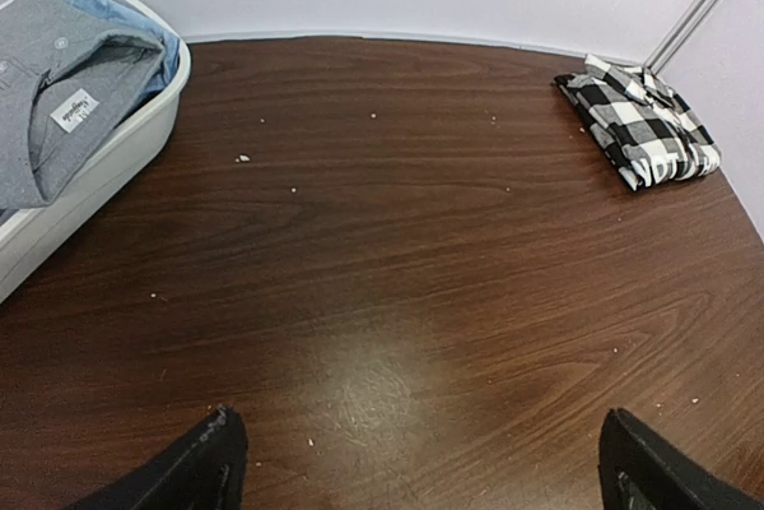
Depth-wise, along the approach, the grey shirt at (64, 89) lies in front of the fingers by 6.8 in.
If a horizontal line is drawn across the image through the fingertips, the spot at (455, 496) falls below it.
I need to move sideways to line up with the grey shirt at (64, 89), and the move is 9.9 in to the left.
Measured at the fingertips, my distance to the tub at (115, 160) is 11.2 in.
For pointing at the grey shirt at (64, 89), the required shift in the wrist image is up.
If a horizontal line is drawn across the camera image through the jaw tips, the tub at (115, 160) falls above it.
